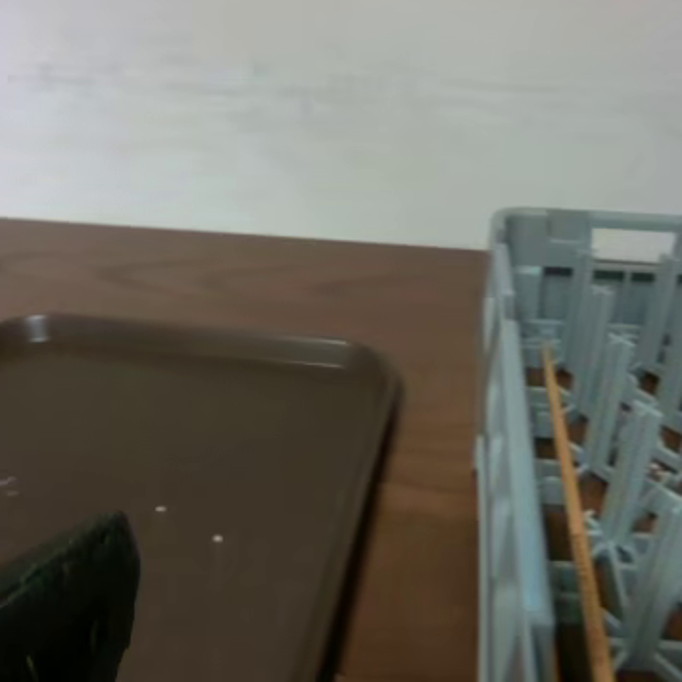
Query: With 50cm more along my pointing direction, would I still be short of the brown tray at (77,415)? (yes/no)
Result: no
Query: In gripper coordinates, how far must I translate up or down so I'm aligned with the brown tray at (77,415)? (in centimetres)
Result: 13.0cm down
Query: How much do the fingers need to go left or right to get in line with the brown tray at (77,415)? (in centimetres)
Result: 21.7cm to the left
